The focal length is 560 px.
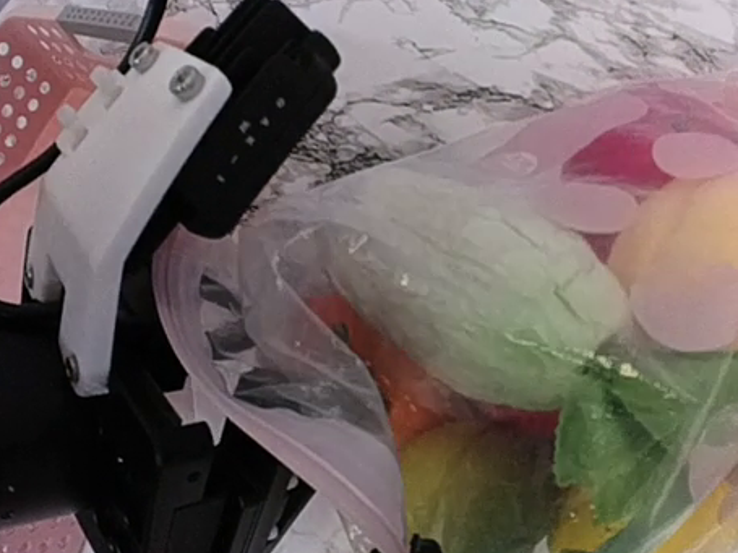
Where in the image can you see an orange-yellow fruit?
(725, 273)

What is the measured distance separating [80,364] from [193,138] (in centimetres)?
5.3

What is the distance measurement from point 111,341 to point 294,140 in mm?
59

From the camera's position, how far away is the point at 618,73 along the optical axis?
11.12 inches

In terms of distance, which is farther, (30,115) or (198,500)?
(30,115)

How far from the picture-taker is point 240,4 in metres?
0.11

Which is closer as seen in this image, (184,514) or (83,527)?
(184,514)

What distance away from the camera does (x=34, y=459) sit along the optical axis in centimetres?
10.3

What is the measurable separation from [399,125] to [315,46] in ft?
0.62

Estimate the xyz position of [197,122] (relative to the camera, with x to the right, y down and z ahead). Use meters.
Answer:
(-0.033, -0.030, 0.102)

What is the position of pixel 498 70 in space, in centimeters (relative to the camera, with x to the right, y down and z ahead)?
(7.3, -11.7, 29.6)

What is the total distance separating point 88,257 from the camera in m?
0.10

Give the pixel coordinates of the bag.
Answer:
[644, 372]

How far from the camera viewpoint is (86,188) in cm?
10.9

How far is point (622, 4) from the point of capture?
0.978 ft

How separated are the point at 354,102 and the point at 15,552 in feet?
0.95

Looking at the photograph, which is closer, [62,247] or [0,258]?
[62,247]

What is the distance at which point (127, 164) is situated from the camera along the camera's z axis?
0.345 ft

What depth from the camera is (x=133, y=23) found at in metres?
0.25
